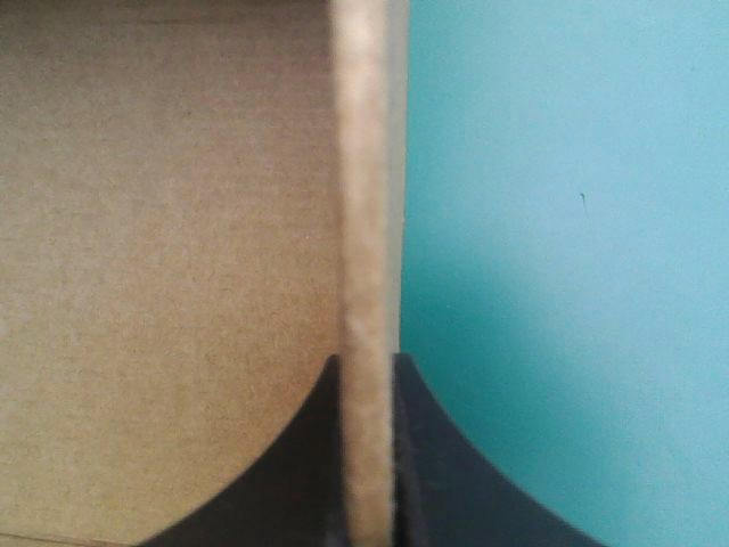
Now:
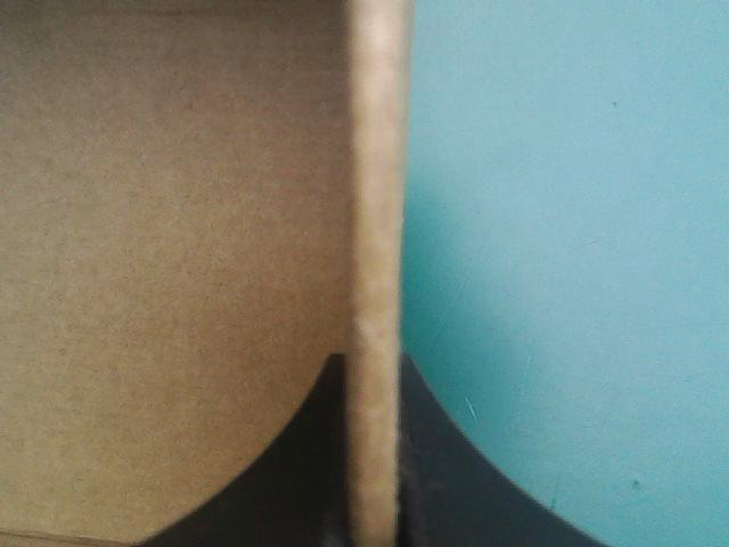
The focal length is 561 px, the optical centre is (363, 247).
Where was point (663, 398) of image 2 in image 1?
[606, 460]
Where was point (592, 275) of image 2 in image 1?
[552, 343]
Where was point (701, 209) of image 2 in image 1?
[652, 294]
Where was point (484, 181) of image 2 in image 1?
[468, 255]
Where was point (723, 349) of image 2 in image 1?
[665, 422]
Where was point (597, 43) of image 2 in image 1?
[572, 147]
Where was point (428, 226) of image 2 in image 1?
[418, 289]
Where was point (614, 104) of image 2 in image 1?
[583, 198]
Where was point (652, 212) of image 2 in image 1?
[608, 293]
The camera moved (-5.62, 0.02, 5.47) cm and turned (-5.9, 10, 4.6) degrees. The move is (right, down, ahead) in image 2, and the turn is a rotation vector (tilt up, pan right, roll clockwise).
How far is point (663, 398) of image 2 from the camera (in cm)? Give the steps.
Same point in image 1: (606, 460)
Lens distortion: small
Corrected for the turn = (606, 460) rotated by (5.9, -10, -4.6) degrees = (504, 372)
Disparity in x = 504 - 663 = -159 px
Pixels from centre = 504 - 363 = 141 px
Depth = (focal length * move right - pixels from centre * move ahead) / disparity = (561 * (-5.62) - 141 * 5.47) / (-159) = (-3152.82 - 771.27) / (-159) = -3924.09 / (-159) = 24.7 cm
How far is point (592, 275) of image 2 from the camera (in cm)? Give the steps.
Same point in image 1: (552, 343)
Lens distortion: small
Corrected for the turn = (552, 343) rotated by (5.9, -10, -4.6) degrees = (451, 271)
Disparity in x = 451 - 592 = -141 px
Pixels from centre = 451 - 363 = 88 px
Depth = (focal length * move right - pixels from centre * move ahead) / disparity = (561 * (-5.62) - 88 * 5.47) / (-141) = (-3152.82 - 481.36) / (-141) = -3634.18 / (-141) = 25.8 cm
